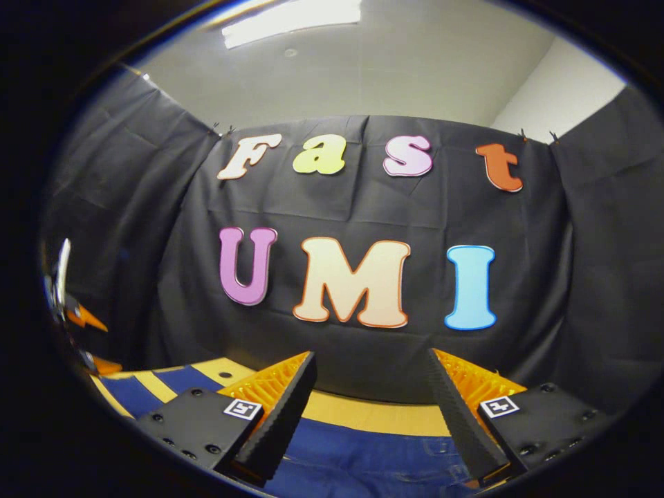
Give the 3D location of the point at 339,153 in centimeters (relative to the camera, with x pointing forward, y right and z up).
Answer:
(89.2, 1.8, 47.1)

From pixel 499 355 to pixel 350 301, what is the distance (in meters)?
0.549

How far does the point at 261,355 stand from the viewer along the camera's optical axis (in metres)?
0.750

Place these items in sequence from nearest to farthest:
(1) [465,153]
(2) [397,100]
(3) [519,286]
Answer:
(3) [519,286] < (1) [465,153] < (2) [397,100]

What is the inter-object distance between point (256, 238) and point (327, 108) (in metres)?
1.976

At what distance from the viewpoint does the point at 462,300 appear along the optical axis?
575mm

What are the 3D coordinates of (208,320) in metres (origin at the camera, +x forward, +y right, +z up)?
(0.843, -0.573, -0.349)

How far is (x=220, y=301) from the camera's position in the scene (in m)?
0.836

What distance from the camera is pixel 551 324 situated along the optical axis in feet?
1.483

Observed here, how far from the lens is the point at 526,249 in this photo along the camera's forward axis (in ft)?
1.761

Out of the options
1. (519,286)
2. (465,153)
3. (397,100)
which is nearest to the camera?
(519,286)

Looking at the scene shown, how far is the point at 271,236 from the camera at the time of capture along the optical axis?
81.5cm

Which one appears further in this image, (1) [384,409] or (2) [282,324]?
(2) [282,324]

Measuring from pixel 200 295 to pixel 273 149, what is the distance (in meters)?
0.892

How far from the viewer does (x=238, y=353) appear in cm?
78.9

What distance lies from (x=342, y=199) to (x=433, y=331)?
23.89 inches

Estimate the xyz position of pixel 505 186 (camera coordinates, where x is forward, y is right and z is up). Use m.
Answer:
(0.621, 0.641, 0.283)

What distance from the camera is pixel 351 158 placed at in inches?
34.10

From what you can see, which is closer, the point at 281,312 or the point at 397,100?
the point at 281,312

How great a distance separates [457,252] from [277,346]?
734 mm

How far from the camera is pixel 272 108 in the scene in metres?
1.901

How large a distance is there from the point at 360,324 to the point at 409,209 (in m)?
0.470

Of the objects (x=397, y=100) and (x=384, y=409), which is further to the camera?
(x=397, y=100)
